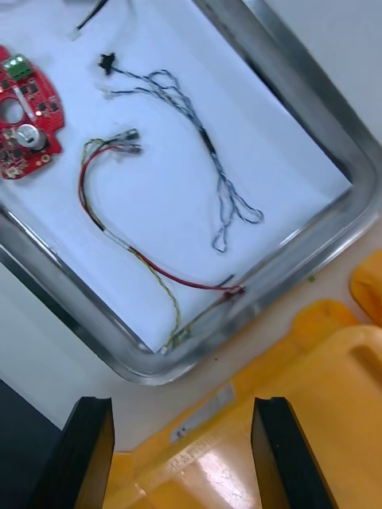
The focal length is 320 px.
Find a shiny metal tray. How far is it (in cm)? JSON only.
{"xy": [256, 33], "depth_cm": 20.2}
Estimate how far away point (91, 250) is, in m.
0.265
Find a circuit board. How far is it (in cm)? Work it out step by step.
Pixel: (32, 140)
Opposite edges: (32, 64), (32, 172)
Span in pixels = 172 - 64 = 108 px
Actual span: about 7.8 cm
Distance = focal length * actual span / span in pixels = 320 * 7.8 / 108 = 23.1 cm
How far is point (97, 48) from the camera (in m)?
0.229
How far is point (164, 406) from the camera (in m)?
0.299
